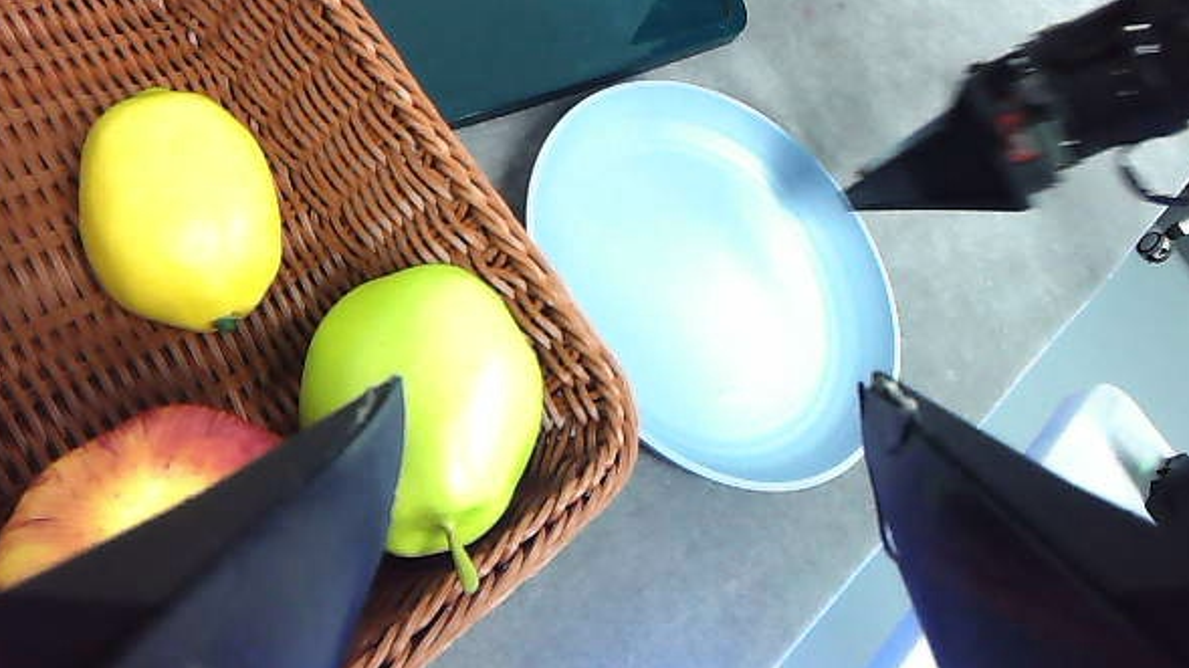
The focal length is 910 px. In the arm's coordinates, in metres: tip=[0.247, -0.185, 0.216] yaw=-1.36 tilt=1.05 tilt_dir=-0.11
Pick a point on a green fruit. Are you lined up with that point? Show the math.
Green fruit: at (422, 400)
Going straight down, the gripper lands at: (326, 650)
Offset right in the image ≈ 0.000 m
Offset up in the image ≈ 0.051 m
Image right, in the arm's axes = (cos(yaw), sin(yaw)) = (cos(-1.36), sin(-1.36)) = (0.209, -0.978)
Image up, in the arm's axes = (-sin(yaw), cos(yaw)) = (0.978, 0.209)
Move = offset right × image right + offset up × image up = 0.000 × (0.209, -0.978) + 0.051 × (0.978, 0.209) = (0.050, 0.011) m
Goal = tip + move = (0.247, -0.185) + (0.050, 0.011) = (0.297, -0.174) m
Distance to move = √(0.050² + 0.011²) = 0.051 m
Lined up (within 0.02 m)? 0.051 ≥ 0.02, so no
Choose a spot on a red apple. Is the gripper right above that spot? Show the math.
Red apple: at (118, 491)
Going straight down, the gripper lands at: (326, 650)
Offset right in the image ≈ -0.066 m
Offset up in the image ≈ 0.017 m
Image right, in the arm's axes = (cos(yaw), sin(yaw)) = (cos(-1.36), sin(-1.36)) = (0.209, -0.978)
Image up, in the arm's axes = (-sin(yaw), cos(yaw)) = (0.978, 0.209)
Move = offset right × image right + offset up × image up = -0.066 × (0.209, -0.978) + 0.017 × (0.978, 0.209) = (0.003, 0.068) m
Goal = tip + move = (0.247, -0.185) + (0.003, 0.068) = (0.250, -0.117) m
Distance to move = √(0.003² + 0.068²) = 0.068 m
Lined up (within 0.02 m)? 0.068 ≥ 0.02, so no
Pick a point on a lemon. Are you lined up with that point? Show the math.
Lemon: at (180, 210)
Going straight down, the gripper lands at: (326, 650)
Offset right in the image ≈ -0.073 m
Offset up in the image ≈ 0.100 m
Image right, in the arm's axes = (cos(yaw), sin(yaw)) = (cos(-1.36), sin(-1.36)) = (0.209, -0.978)
Image up, in the arm's axes = (-sin(yaw), cos(yaw)) = (0.978, 0.209)
Move = offset right × image right + offset up × image up = -0.073 × (0.209, -0.978) + 0.100 × (0.978, 0.209) = (0.083, 0.092) m
Goal = tip + move = (0.247, -0.185) + (0.083, 0.092) = (0.330, -0.093) m
Distance to move = √(0.083² + 0.092²) = 0.124 m
Lined up (within 0.02 m)? 0.124 ≥ 0.02, so no
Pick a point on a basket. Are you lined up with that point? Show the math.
Basket: at (279, 79)
Going straight down, the gripper lands at: (326, 650)
Offset right in the image ≈ -0.057 m
Offset up in the image ≈ 0.181 m
Image right, in the arm's axes = (cos(yaw), sin(yaw)) = (cos(-1.36), sin(-1.36)) = (0.209, -0.978)
Image up, in the arm's axes = (-sin(yaw), cos(yaw)) = (0.978, 0.209)
Move = offset right × image right + offset up × image up = -0.057 × (0.209, -0.978) + 0.181 × (0.978, 0.209) = (0.165, 0.094) m
Goal = tip + move = (0.247, -0.185) + (0.165, 0.094) = (0.412, -0.091) m
Distance to move = √(0.165² + 0.094²) = 0.190 m
Lined up (within 0.02 m)? 0.190 ≥ 0.02, so no
